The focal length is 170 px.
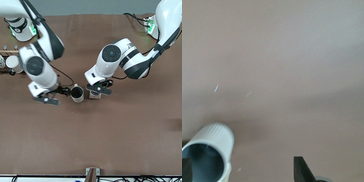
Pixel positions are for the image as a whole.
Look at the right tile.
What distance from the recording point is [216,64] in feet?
1.101

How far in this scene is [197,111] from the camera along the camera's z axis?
0.347m

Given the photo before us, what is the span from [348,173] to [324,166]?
0.056 m

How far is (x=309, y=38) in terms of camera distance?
341 millimetres

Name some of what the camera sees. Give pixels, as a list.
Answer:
- cup (207,154)

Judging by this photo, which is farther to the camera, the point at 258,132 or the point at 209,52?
the point at 258,132

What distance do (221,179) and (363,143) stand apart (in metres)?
0.301

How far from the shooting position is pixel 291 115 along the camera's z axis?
1.190 feet

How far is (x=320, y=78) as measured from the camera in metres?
0.355

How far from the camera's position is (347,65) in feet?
1.164

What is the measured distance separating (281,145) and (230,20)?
0.273 m

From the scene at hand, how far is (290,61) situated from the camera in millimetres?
346

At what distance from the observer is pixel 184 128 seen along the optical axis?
351 millimetres

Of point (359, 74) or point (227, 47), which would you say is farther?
point (359, 74)

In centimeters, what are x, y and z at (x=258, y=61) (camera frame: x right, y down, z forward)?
(-2.9, -5.9, 34.1)

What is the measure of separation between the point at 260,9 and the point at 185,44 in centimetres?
16.1

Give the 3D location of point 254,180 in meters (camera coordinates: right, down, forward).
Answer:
(-0.041, 0.201, 0.380)
